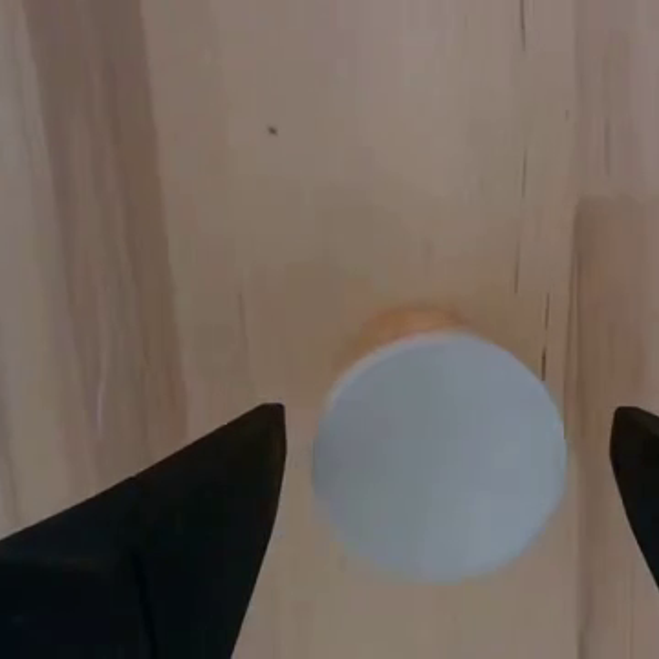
finger-to-orange bottle gap: 6 millimetres
